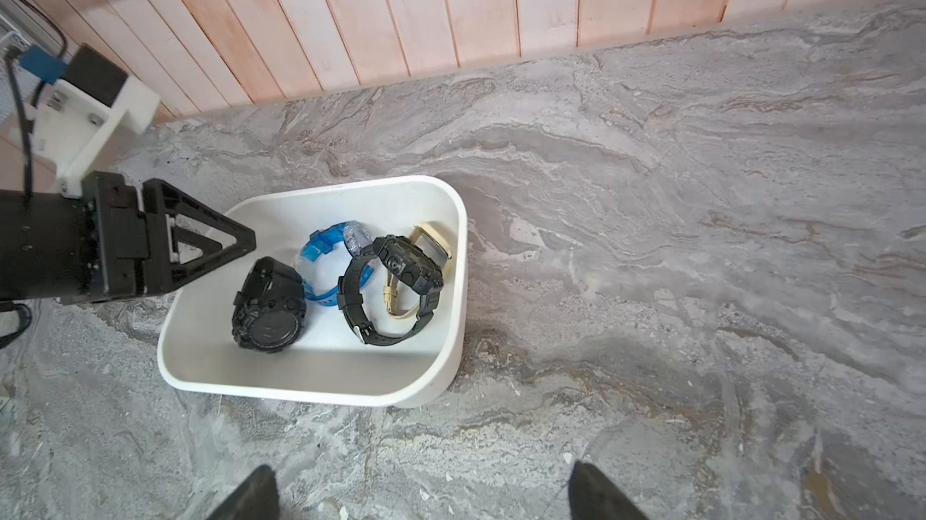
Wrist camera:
gripper right or left of the blue watch located at <317, 250>? Right
Which way, right or left, should the black watch located at <269, 313> be shifted to be centred horizontally in the image? Right
